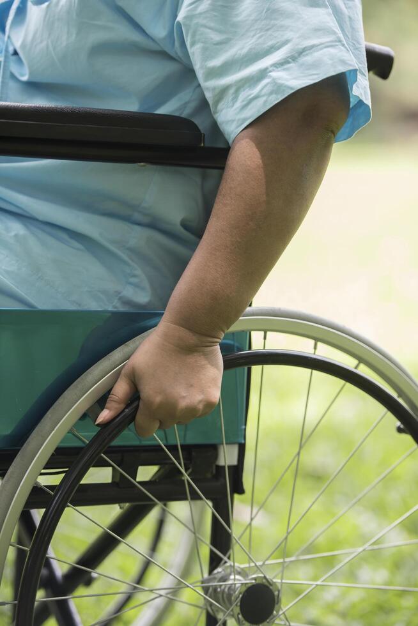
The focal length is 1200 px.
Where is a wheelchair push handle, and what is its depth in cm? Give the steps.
Location: (379, 60)
Edge pixels: (372, 43), (387, 78)
Size in the image = sqrt((387 - 372)**2 + (78 - 43)**2) = 38 px
Real size ~ 4.0 cm
Distance from the camera = focal length * real size / size in the image = 1200 * 4.0 / 38 = 126.3 cm
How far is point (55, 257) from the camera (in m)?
1.12
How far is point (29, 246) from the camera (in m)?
1.12
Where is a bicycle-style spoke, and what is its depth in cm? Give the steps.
Location: (296, 474)
Edge pixels: (280, 602), (315, 342)
Size in the image = sqrt((315 - 280)**2 + (602 - 342)**2) = 262 px
Real size ~ 25.7 cm
Distance from the camera = focal length * real size / size in the image = 1200 * 25.7 / 262 = 117.7 cm
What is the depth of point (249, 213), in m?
1.03
